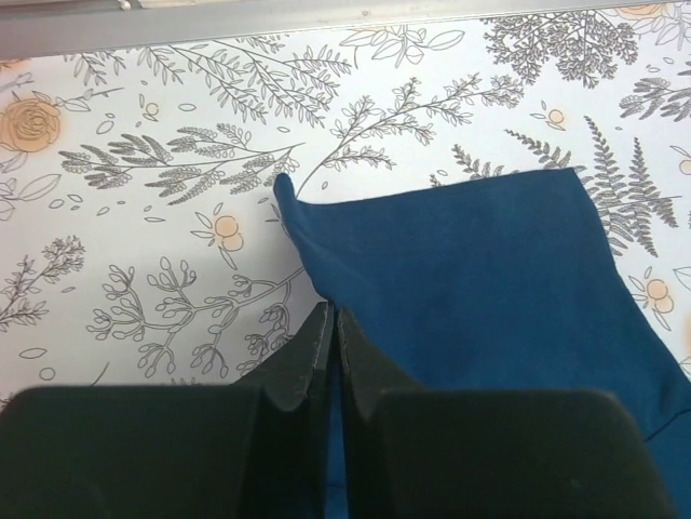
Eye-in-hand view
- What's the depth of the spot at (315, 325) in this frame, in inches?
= 4.7
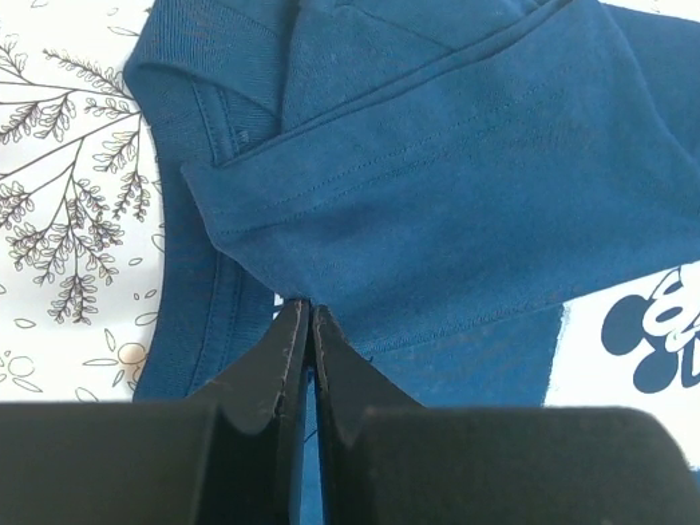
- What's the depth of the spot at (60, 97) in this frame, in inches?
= 6.1
